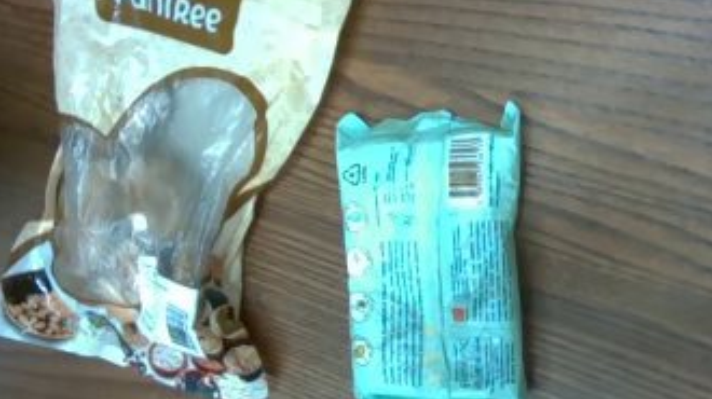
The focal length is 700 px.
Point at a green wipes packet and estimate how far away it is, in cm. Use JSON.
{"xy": [430, 167], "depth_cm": 27.7}
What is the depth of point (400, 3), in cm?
29.5
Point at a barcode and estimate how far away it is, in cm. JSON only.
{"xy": [467, 145], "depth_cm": 27.3}
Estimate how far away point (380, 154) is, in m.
0.287
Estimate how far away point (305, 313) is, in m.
0.334
